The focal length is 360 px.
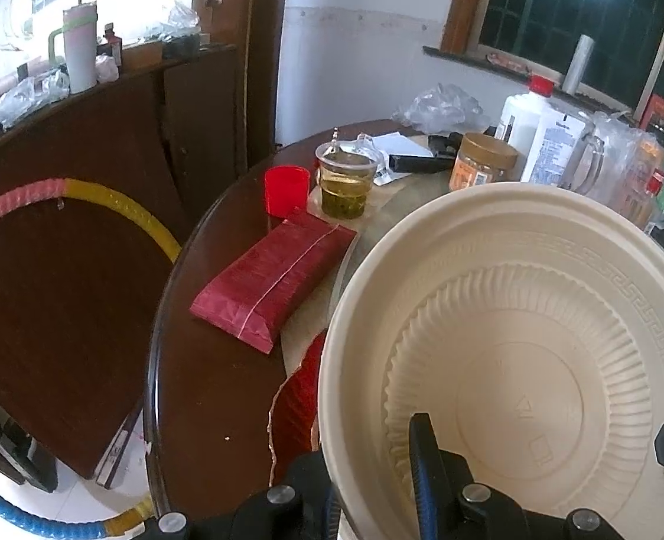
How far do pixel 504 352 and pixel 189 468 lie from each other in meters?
0.20

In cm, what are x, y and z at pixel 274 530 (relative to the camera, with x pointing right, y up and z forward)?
(-1.4, -5.3, 6.1)

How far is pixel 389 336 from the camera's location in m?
0.11

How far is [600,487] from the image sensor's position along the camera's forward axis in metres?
0.09

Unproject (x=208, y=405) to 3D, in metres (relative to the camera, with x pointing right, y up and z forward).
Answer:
(-0.090, -0.092, 0.236)

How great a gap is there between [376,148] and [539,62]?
1345 mm

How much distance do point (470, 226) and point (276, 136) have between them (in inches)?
74.83

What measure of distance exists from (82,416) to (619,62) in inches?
93.20

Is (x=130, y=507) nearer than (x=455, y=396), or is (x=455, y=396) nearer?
(x=455, y=396)

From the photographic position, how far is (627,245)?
0.10m

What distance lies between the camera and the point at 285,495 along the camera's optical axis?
0.07 metres

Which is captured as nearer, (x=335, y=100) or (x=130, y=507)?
(x=130, y=507)

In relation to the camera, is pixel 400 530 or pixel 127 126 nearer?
pixel 400 530

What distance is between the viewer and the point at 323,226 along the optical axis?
0.38 meters

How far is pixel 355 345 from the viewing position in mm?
96

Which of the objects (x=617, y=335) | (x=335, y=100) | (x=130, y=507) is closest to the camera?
(x=617, y=335)

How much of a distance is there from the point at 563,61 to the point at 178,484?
1.86m

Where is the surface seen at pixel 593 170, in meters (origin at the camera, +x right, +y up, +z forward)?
(0.338, 0.150, 0.383)

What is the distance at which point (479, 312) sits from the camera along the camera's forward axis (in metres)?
0.13

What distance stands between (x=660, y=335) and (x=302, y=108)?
6.038ft

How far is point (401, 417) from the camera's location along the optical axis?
0.11 meters

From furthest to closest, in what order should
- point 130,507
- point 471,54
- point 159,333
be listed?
point 471,54 > point 130,507 > point 159,333

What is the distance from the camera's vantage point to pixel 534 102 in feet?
1.18
